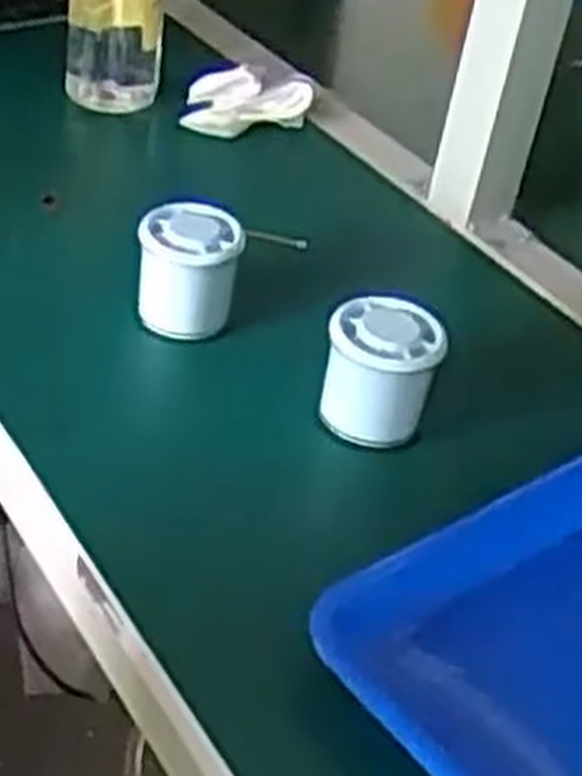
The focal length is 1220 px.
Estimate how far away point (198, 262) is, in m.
0.665
